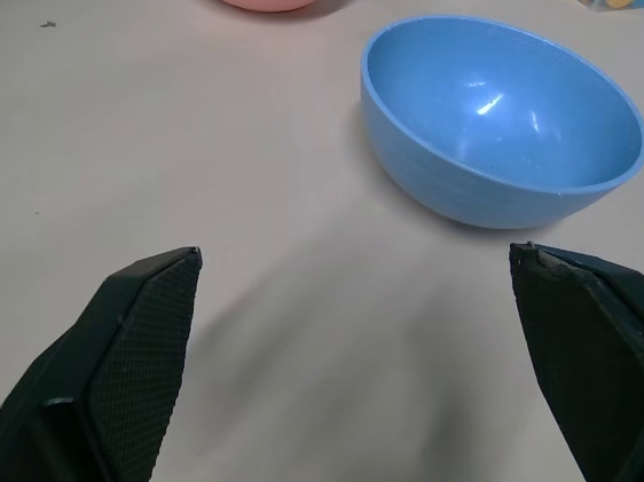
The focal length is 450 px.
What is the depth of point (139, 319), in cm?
7.1
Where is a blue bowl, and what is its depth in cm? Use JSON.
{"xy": [503, 120], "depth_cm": 25.3}
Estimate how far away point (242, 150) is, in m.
0.229
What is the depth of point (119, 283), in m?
0.077
